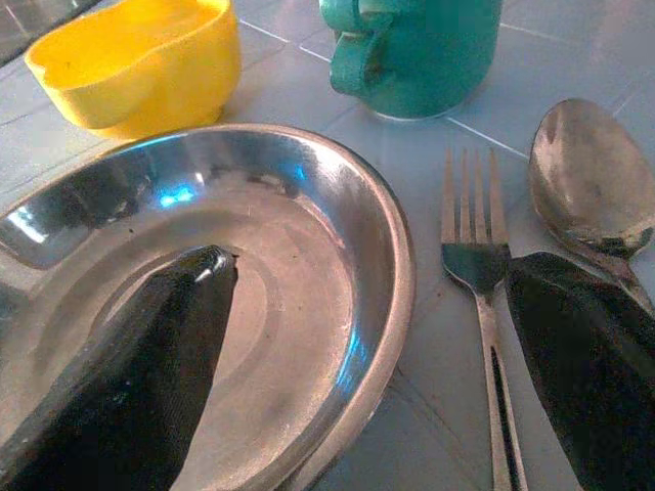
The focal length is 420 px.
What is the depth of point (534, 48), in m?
0.24
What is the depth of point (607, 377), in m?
0.06
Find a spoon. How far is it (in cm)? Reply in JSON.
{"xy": [592, 179], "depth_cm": 14.4}
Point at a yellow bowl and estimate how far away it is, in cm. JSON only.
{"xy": [137, 69], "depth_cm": 18.0}
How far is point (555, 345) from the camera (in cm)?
7.7
